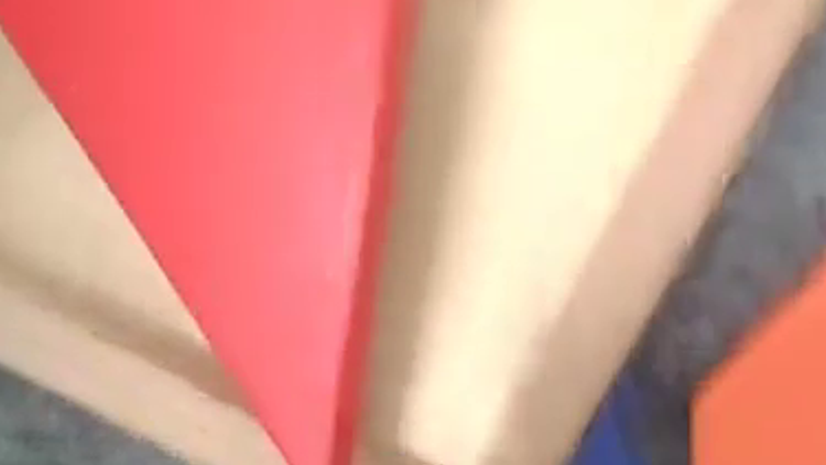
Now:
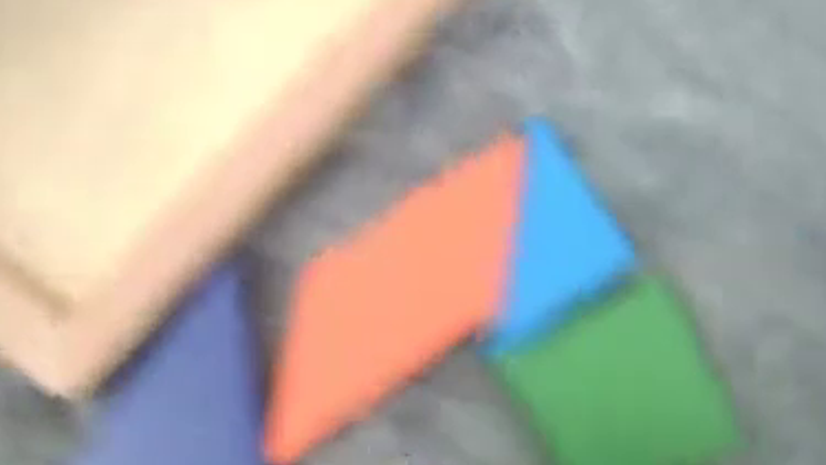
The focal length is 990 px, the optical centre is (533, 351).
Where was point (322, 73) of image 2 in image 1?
[673, 121]
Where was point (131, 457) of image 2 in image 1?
out of view
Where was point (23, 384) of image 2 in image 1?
out of view
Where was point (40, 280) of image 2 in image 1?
[381, 448]
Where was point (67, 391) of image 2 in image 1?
out of view
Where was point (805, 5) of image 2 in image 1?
out of view
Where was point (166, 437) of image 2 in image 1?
out of view
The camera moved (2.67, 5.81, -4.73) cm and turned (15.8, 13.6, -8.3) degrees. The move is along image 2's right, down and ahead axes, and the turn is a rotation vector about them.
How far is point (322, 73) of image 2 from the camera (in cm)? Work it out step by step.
Same point in image 1: (673, 121)
Lens distortion: small
Corrected for the turn = (673, 121) rotated by (-15.8, -13.6, 8.3) degrees = (447, 404)
Parallax in y = 404 − 73 = 331 px
Pixels from centre = 404 − 351 = 53 px
Depth = (focal length × move down − pixels from centre × move ahead) ÷ parallax = (990 × 5.81 − 53 × (-4.73)) ÷ 331 = (5751.9 − (-250.69)) ÷ 331 = 6002.59 ÷ 331 = 18.1 cm
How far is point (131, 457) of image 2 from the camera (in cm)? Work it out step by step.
Same point in image 1: out of view, so can't triangulate
Depth by eye ≈ 16.9 cm
